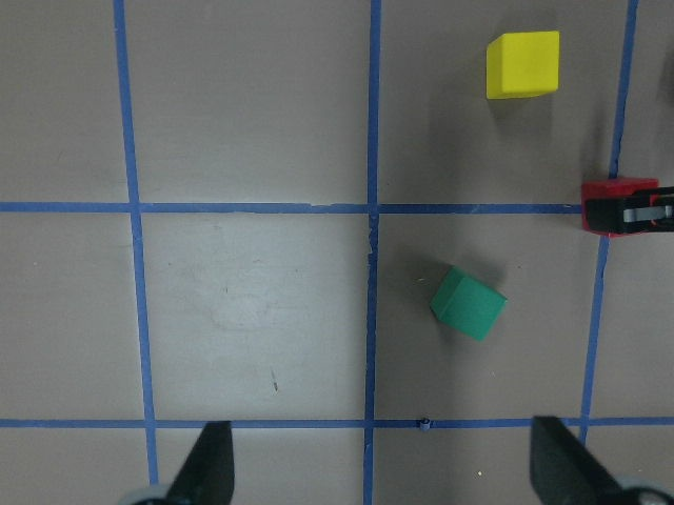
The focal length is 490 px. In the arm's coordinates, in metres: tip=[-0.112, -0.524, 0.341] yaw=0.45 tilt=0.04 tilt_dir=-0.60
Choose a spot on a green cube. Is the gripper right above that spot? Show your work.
Green cube: pixel (464, 304)
Going straight down, the gripper lands at: (347, 260)
Gap right in the picture: about 0.109 m
Gap up in the picture: about -0.037 m
Picture right, in the arm's axes = (cos(yaw), sin(yaw)) = (cos(0.45), sin(0.45)) = (0.900, 0.435)
Picture up, in the arm's axes = (-sin(yaw), cos(yaw)) = (-0.435, 0.900)
Move = gap right * picture right + gap up * picture up = 0.109 * (0.900, 0.435) + (-0.037) * (-0.435, 0.900) = (0.114, 0.014) m
Target = tip + move = (-0.112, -0.524) + (0.114, 0.014) = (0.002, -0.510) m
Length of the move = sqrt(0.114^2 + 0.014^2) = 0.115 m
Lined up (within 0.02 m)? 0.115 >= 0.02, so no
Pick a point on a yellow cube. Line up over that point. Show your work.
Yellow cube: pixel (522, 60)
Going straight down, the gripper lands at: (347, 260)
Gap right in the picture: about 0.153 m
Gap up in the picture: about 0.179 m
Picture right, in the arm's axes = (cos(yaw), sin(yaw)) = (cos(0.45), sin(0.45)) = (0.900, 0.435)
Picture up, in the arm's axes = (-sin(yaw), cos(yaw)) = (-0.435, 0.900)
Move = gap right * picture right + gap up * picture up = 0.153 * (0.900, 0.435) + 0.179 * (-0.435, 0.900) = (0.060, 0.228) m
Target = tip + move = (-0.112, -0.524) + (0.060, 0.228) = (-0.052, -0.296) m
Length of the move = sqrt(0.060^2 + 0.228^2) = 0.236 m
Lined up to begin with (within 0.02 m)? 0.236 >= 0.02, so no
